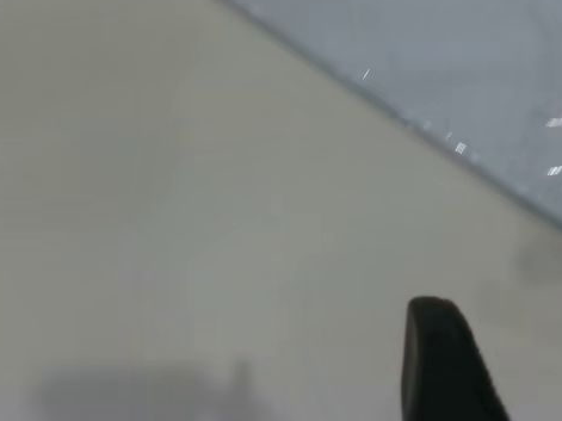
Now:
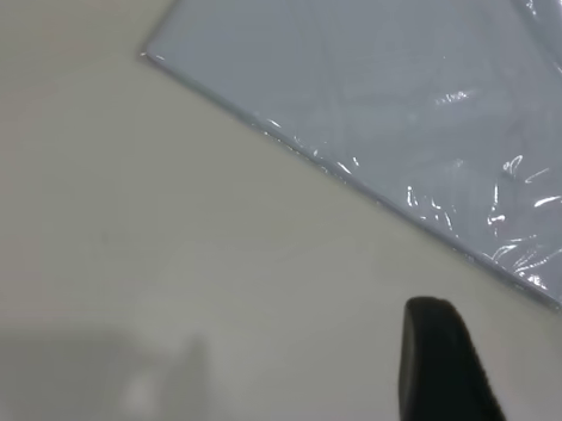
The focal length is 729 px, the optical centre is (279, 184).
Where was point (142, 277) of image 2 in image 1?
[201, 174]
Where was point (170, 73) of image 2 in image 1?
[236, 7]
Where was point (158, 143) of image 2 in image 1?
[221, 65]
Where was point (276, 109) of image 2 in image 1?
[326, 42]
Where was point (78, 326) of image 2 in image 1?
[145, 209]
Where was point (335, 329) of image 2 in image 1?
[366, 234]
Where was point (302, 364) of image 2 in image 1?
[334, 260]
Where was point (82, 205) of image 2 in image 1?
[155, 112]
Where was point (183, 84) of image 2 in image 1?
[246, 16]
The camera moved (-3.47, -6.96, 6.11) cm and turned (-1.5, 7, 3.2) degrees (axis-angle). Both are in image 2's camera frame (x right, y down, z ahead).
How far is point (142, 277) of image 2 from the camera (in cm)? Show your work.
Match in image 1: (201, 174)
Lens distortion: small
With the camera's turn undone = (201, 174) rotated by (1.5, -7, -3.2) degrees = (108, 161)
Parallax in y = 161 - 277 = -116 px
Pixels from centre = 161 - 184 = -23 px
Depth = (focal length * move down - pixels from centre * move ahead) / parallax = (729 * (-6.96) - (-23) * 6.11) / (-116) = (-5073.84 - (-140.53)) / (-116) = -4933.31 / (-116) = 42.5 cm
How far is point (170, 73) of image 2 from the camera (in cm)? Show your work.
Match in image 1: (236, 7)
Lens distortion: small
With the camera's turn undone = (236, 7) rotated by (1.5, -7, -3.2) degrees = (134, -11)
Parallax in y = -11 - 73 = -84 px
Pixels from centre = -11 - 184 = -195 px
Depth = (focal length * move down - pixels from centre * move ahead) / parallax = (729 * (-6.96) - (-195) * 6.11) / (-84) = (-5073.84 - (-1191.45)) / (-84) = -3882.39 / (-84) = 46.2 cm
